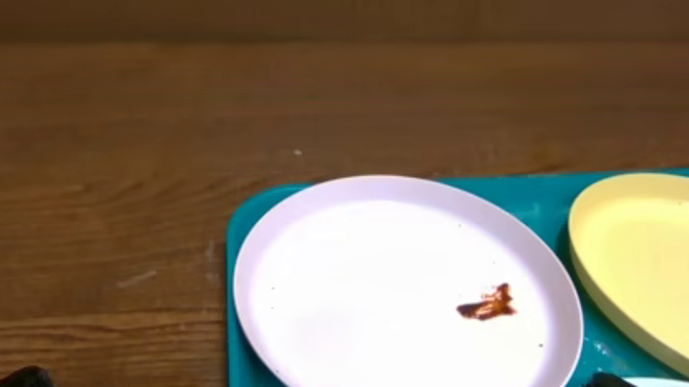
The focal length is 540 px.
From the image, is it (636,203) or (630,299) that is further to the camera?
(636,203)

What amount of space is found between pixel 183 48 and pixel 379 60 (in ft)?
0.68

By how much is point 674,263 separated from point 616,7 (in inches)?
16.22

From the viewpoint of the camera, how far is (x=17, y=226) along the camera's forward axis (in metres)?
0.33

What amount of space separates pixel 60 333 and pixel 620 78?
576mm

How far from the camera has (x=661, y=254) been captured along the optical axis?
0.36 m

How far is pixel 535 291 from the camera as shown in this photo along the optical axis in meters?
0.32

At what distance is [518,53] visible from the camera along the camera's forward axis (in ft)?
2.04

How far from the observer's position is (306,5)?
0.58m

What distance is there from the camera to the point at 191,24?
574mm

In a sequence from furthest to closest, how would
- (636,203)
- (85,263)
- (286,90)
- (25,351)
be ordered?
(286,90)
(636,203)
(85,263)
(25,351)

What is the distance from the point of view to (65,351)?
0.27 meters

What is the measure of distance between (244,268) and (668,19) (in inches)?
25.18

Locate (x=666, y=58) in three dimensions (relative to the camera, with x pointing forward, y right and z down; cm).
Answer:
(64.5, 37.3, -15.6)

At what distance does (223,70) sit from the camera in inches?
20.84

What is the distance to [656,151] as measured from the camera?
474 millimetres

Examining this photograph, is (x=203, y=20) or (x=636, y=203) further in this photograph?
(x=203, y=20)

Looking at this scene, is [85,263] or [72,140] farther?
[72,140]

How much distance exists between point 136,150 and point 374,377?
26.0 cm

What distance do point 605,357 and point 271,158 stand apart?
0.850ft

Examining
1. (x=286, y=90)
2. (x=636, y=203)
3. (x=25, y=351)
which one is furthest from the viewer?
(x=286, y=90)

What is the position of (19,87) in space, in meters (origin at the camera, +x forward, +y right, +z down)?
(0.473, -0.295, -0.096)

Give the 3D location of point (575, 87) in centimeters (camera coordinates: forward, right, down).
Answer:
(56.4, 23.5, -10.8)
